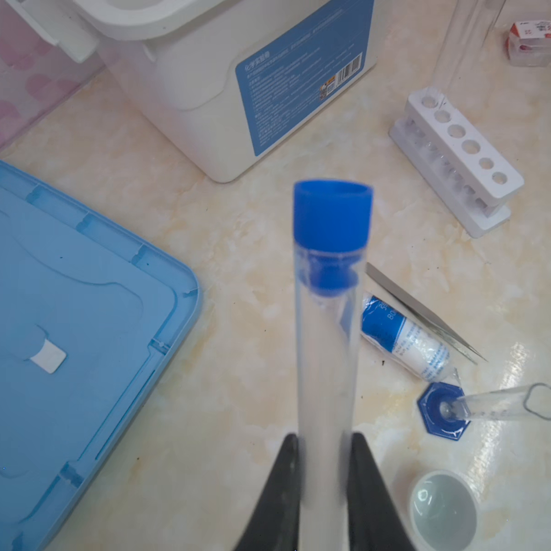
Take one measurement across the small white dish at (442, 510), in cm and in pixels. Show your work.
Real span ~ 4.5 cm
Opposite edges: (408, 510), (476, 510)
Apparent span = 476 - 408 = 68 px
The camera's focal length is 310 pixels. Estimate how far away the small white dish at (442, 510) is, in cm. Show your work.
Depth = focal length * real span / apparent span = 310 * 4.5 / 68 = 20.5 cm
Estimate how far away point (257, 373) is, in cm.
27.0
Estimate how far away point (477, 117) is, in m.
0.38
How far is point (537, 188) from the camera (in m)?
0.34
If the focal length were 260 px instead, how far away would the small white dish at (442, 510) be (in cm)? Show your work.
Depth = focal length * real span / apparent span = 260 * 4.5 / 68 = 17.2 cm
